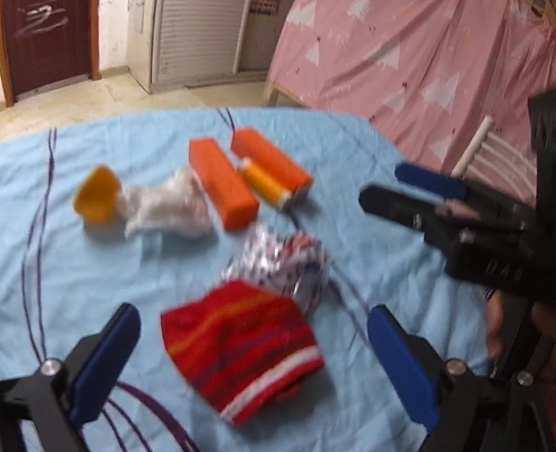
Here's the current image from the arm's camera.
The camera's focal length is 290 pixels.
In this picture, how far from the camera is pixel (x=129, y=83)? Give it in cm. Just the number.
188.3
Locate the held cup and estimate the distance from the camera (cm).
held cup not found
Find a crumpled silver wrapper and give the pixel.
(x=281, y=264)
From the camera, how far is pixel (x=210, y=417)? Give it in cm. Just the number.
12.1
